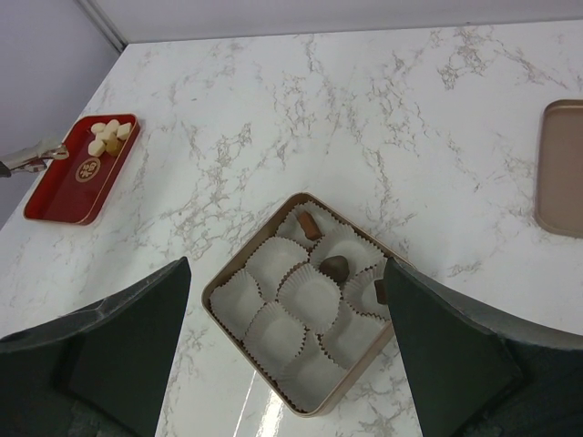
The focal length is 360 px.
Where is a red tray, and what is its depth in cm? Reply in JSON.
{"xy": [55, 195], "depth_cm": 66.4}
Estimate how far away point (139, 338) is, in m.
0.101
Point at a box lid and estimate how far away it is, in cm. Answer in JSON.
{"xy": [560, 174], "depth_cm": 40.8}
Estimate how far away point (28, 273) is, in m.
0.593
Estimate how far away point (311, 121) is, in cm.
56.1
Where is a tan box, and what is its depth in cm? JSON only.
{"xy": [211, 295], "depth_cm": 42.4}
